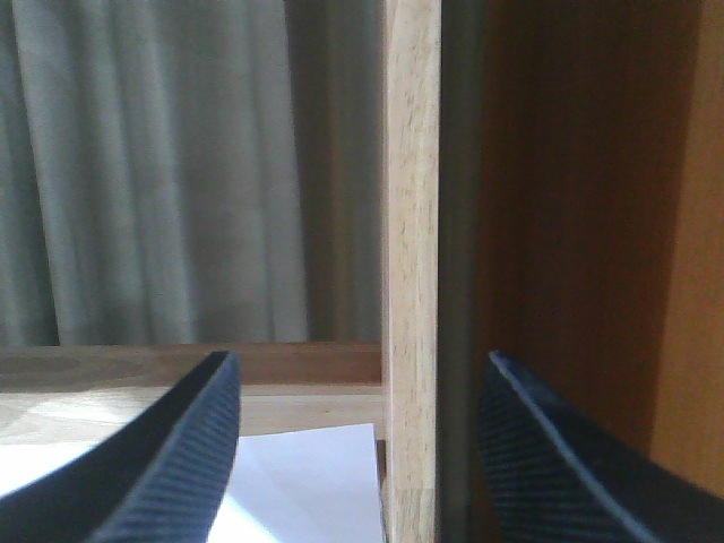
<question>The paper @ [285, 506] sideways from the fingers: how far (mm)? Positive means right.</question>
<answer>-39</answer>
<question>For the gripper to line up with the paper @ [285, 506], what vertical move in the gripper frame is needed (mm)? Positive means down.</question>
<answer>+161</answer>
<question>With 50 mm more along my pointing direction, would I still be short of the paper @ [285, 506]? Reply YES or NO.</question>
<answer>YES</answer>
